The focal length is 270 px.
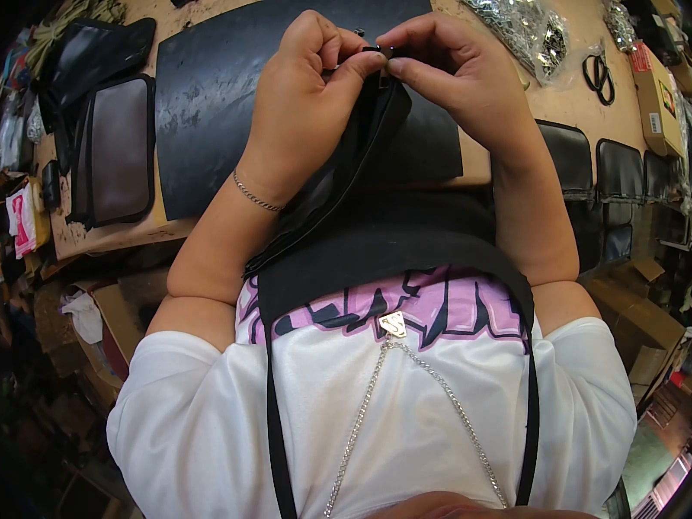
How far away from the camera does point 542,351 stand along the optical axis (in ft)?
0.53

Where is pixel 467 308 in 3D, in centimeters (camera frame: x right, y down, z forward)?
(8.4, 3.4, 17.0)

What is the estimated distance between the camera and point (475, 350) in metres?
0.16

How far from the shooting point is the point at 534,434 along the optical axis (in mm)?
114

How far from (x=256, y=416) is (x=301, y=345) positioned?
0.06m

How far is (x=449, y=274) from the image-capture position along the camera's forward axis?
0.19m

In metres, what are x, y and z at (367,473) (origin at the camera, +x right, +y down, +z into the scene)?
(0.011, 0.131, 0.123)

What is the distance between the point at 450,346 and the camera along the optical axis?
0.532ft

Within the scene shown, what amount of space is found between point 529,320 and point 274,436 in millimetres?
204

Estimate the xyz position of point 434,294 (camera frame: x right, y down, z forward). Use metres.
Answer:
(0.063, 0.026, 0.183)

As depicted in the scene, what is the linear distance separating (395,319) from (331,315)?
0.05 m

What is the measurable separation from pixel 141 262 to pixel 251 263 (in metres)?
1.26

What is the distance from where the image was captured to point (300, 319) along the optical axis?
0.18 meters

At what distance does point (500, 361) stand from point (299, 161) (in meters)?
0.20

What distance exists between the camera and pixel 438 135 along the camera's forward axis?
0.927ft

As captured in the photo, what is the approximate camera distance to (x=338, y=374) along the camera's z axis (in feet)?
0.50

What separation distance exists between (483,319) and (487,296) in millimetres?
19

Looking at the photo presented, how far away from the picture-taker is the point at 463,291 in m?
0.18
